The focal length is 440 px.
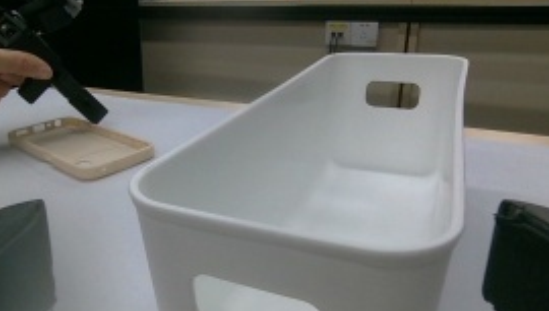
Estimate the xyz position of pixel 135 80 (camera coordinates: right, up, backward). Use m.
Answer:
(-0.486, 0.262, -1.517)

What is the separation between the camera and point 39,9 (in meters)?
0.418

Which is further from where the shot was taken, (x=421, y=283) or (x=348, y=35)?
(x=348, y=35)

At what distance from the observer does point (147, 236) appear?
13.6 centimetres

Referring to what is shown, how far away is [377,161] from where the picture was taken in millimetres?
383

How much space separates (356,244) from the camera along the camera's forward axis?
109 mm

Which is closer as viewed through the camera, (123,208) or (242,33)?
(123,208)

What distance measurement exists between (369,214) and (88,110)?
31.8 centimetres

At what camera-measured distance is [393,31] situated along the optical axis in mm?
1502

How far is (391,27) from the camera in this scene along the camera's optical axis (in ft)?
4.914

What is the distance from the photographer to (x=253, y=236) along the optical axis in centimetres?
11.8

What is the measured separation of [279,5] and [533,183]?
991 millimetres

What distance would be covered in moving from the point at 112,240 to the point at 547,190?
32.0 cm

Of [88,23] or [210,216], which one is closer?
[210,216]

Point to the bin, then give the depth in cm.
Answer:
(326, 208), 33.0 cm

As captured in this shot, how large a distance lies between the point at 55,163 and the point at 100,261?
0.169 meters

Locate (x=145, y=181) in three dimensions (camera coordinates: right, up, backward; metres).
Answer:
(-0.045, -0.009, -0.148)

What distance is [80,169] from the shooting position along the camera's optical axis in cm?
36.2
